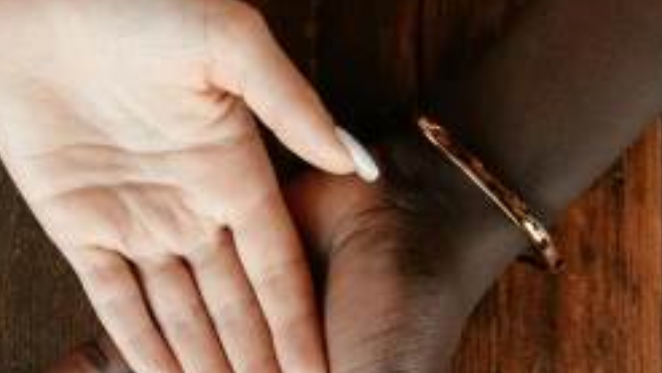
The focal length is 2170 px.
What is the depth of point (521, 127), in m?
0.77
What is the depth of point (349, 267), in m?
0.75
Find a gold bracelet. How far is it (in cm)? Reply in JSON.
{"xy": [491, 191], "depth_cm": 75.7}
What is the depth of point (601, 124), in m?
0.77
